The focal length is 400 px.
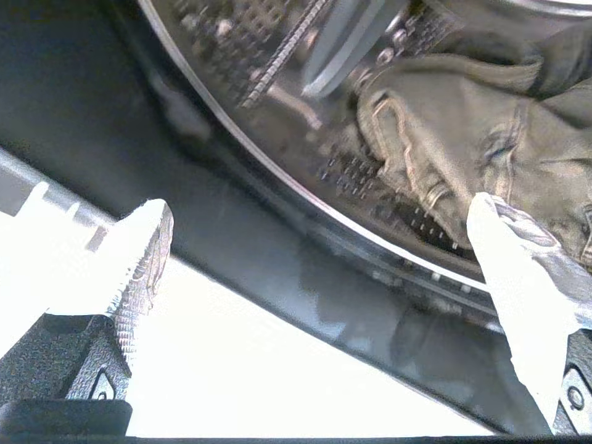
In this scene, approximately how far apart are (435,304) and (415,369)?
51mm

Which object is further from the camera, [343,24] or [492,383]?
[343,24]

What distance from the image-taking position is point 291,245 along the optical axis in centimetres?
30.4

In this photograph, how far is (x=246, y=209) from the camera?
0.935ft

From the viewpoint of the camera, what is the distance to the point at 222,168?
0.272 meters

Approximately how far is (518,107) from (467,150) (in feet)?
0.216

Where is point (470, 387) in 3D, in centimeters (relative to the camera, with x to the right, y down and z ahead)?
(12.6, 12.0, 29.0)

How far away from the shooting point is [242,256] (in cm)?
28.2

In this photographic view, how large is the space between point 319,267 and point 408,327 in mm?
85

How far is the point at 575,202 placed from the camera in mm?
358

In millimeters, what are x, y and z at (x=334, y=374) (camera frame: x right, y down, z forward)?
(31, 124, 326)

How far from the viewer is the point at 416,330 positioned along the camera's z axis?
312 mm

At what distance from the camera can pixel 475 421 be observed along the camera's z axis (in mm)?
288

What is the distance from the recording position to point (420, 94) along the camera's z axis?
1.270ft

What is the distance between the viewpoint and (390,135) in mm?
399

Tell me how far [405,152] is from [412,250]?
11.9cm

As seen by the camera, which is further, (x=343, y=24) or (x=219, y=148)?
(x=343, y=24)

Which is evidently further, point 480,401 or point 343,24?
point 343,24

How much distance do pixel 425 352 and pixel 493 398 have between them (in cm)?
5.4

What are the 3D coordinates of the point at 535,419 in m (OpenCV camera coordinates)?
(0.162, 0.134, 0.271)

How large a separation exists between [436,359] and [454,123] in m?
0.224
